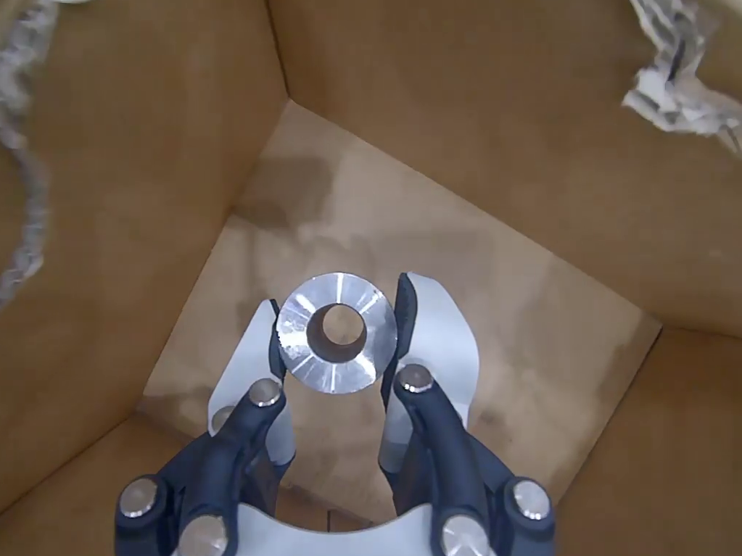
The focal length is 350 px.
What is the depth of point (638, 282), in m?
0.199
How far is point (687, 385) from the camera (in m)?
0.205
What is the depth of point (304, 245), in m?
0.227
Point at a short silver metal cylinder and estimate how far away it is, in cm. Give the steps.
Position in the image: (307, 312)
Edge pixels: (280, 344), (396, 322)
Apparent size = sqrt((396 - 280)**2 + (344 - 322)**2) = 118 px
Real size ~ 3.6 cm
Distance from the camera = focal length * real size / apparent size = 350 * 3.6 / 118 = 10.7 cm
